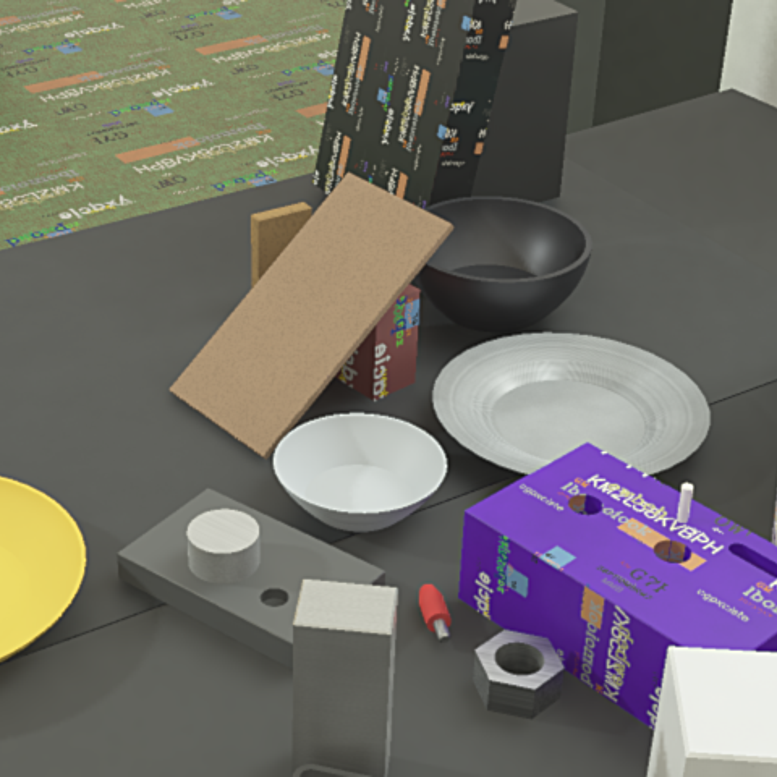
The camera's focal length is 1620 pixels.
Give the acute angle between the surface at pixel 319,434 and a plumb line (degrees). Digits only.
31

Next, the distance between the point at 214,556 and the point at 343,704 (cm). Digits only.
12.5

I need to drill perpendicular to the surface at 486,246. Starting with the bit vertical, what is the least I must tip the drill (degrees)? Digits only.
58

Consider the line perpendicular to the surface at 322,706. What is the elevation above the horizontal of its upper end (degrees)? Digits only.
0

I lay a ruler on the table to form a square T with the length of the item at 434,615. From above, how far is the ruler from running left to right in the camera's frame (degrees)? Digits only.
13

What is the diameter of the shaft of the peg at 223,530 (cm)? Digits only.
3.2

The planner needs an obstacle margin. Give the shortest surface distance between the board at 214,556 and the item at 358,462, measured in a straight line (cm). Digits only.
1.3

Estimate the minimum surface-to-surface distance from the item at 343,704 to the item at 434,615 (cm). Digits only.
6.8

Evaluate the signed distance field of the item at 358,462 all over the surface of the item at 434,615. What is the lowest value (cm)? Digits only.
4.0

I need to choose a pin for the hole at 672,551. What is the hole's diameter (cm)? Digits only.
1.6

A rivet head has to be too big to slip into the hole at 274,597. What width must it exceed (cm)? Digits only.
1.3

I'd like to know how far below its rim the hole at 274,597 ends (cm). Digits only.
0.6

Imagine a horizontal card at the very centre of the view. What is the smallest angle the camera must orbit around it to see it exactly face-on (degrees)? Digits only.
58

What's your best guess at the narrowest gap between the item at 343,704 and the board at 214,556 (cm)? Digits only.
4.2

